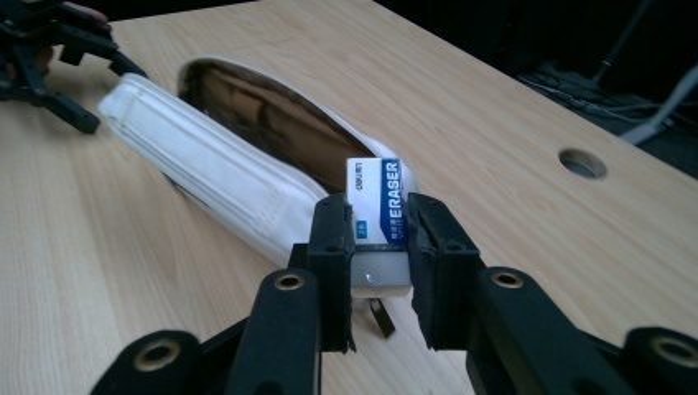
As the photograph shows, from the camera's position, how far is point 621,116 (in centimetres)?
184.5

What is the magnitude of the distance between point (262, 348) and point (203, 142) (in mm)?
160

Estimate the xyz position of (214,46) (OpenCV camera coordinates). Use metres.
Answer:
(-0.183, -0.206, 0.488)

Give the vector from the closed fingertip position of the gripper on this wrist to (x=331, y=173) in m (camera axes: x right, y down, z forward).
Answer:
(-0.020, -0.022, 0.120)

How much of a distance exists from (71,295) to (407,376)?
0.22 meters

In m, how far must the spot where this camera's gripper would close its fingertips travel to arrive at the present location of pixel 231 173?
0.10

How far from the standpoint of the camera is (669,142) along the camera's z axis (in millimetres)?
1708

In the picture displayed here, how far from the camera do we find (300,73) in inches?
18.03

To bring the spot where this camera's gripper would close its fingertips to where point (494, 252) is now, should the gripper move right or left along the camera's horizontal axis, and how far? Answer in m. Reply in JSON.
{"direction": "right", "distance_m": 0.109}

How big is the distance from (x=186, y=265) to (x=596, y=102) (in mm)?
2271

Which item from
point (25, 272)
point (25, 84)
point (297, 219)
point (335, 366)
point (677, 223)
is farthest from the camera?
point (677, 223)

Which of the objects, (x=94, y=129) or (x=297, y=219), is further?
(x=94, y=129)

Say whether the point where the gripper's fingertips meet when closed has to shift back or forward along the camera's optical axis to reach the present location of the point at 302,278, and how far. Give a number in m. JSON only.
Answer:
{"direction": "back", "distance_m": 0.045}

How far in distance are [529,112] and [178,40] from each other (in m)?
0.48

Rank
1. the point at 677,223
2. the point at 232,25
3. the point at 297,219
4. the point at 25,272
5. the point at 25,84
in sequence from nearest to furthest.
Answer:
1. the point at 297,219
2. the point at 25,272
3. the point at 25,84
4. the point at 677,223
5. the point at 232,25

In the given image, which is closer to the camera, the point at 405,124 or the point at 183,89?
the point at 183,89

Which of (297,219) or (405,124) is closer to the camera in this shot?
(297,219)

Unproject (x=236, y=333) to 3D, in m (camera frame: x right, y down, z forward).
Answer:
(-0.020, 0.025, 0.064)

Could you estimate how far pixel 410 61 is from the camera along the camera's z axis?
1.662 feet

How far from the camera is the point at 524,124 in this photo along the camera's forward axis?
16.59 inches

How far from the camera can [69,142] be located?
0.33 metres

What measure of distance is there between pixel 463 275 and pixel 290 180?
11.6 cm

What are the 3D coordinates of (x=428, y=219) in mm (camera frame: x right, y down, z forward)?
(19, 5, 84)

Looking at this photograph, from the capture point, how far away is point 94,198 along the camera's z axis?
11.46 inches

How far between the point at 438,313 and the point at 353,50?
50.1 centimetres

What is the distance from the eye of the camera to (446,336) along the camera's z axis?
0.246ft

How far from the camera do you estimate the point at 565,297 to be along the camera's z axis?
0.27 metres
